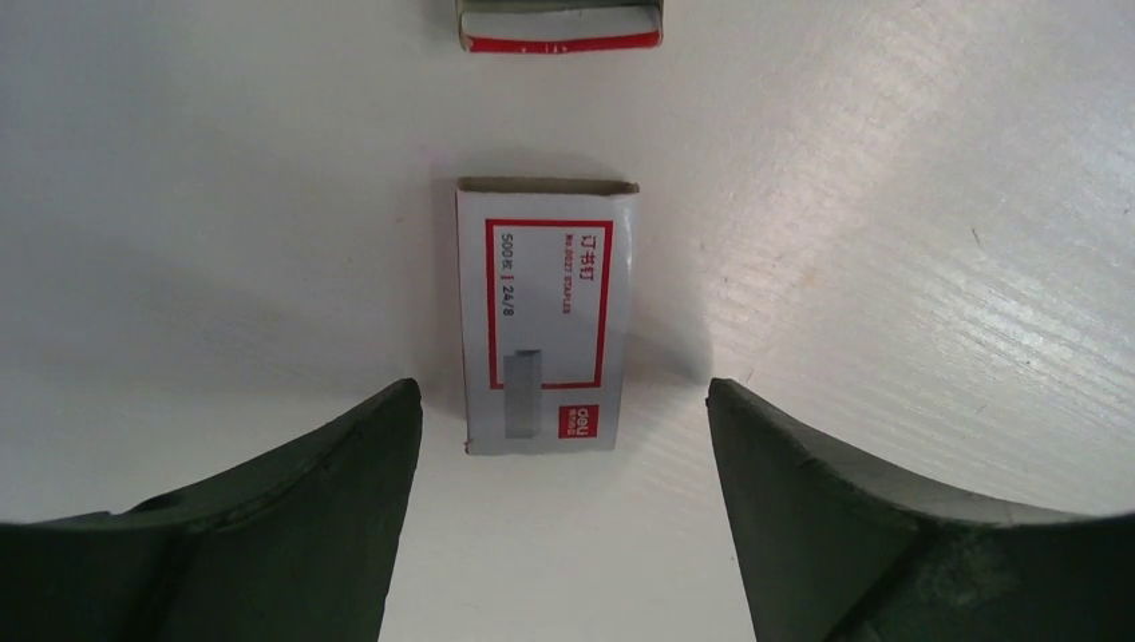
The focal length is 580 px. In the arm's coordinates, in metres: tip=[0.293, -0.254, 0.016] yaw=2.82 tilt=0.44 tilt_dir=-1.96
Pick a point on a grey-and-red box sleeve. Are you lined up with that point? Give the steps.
Grey-and-red box sleeve: pixel (546, 323)
Spot straight below the gripper: (564, 393)
Gap right in the picture ≈ -0.004 m
Gap up in the picture ≈ 0.024 m
Picture right, in the arm's axes = (cos(yaw), sin(yaw)) = (cos(2.82), sin(2.82)) = (-0.949, 0.316)
Picture up, in the arm's axes = (-sin(yaw), cos(yaw)) = (-0.316, -0.949)
Move = gap right × picture right + gap up × picture up = -0.004 × (-0.949, 0.316) + 0.024 × (-0.316, -0.949) = (-0.004, -0.024) m
Goal = tip + move = (0.293, -0.254) + (-0.004, -0.024) = (0.289, -0.278) m
Distance to move = √((-0.004)² + (-0.024)²) = 0.024 m
Lined up (within 0.02 m)? 0.024 ≥ 0.02, so no
